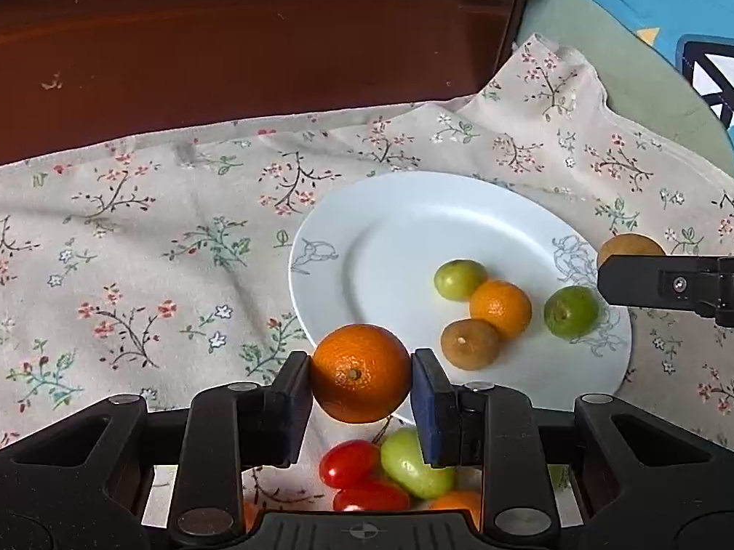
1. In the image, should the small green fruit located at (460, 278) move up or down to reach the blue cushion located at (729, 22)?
Up
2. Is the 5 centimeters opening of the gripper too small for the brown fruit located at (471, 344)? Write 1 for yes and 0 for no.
0
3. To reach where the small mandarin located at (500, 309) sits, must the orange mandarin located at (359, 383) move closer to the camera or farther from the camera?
Farther
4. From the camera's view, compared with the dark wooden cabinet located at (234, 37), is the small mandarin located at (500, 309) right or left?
Right
